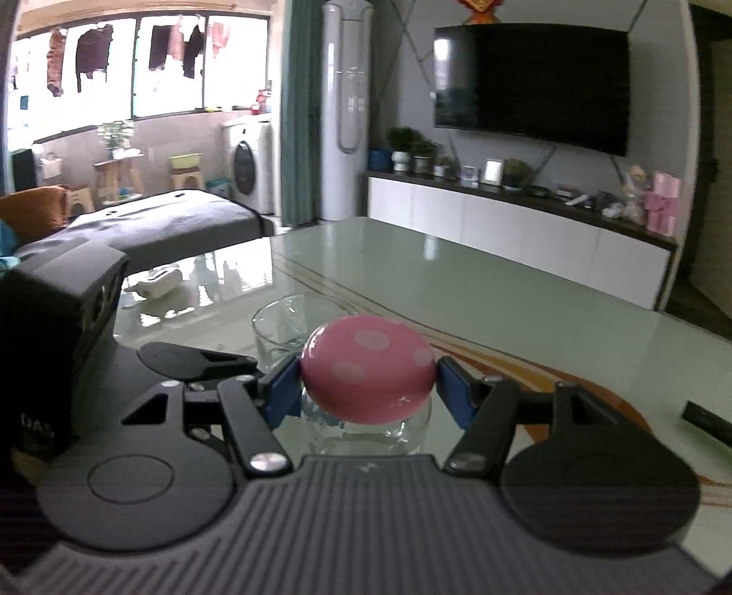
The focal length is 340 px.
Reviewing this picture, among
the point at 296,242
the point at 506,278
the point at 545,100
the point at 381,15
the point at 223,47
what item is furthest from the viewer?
the point at 223,47

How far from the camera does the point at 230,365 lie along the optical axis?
189 mm

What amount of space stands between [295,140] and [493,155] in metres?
1.335

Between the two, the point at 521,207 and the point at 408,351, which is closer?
the point at 408,351

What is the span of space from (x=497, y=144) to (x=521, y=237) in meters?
0.660

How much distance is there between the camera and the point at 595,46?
1.126 m

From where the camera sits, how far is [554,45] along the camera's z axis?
4.230 ft

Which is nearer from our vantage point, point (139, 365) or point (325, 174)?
point (139, 365)

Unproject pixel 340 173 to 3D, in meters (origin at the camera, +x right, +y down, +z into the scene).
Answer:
(-0.190, -0.760, 2.294)

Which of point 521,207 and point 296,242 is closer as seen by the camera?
point 296,242

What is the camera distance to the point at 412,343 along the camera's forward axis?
133mm

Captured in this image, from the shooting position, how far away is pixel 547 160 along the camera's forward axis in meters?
1.674

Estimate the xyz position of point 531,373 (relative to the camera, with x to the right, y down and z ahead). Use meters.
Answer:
(0.174, 0.097, 0.326)

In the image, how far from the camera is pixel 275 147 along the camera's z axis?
90.36 inches

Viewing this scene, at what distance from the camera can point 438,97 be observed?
1929 mm

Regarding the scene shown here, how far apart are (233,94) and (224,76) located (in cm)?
22.3

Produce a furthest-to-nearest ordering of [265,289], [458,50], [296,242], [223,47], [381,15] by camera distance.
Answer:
[223,47], [381,15], [458,50], [296,242], [265,289]

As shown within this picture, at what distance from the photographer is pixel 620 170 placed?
4.533 feet

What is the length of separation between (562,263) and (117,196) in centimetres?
336.5

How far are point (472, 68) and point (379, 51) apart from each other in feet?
2.797

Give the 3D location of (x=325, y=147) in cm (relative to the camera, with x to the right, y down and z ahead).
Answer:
(-29.4, -94.5, 225.6)

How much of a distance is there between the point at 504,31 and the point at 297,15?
4.521ft

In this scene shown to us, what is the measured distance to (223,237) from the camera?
102.3cm
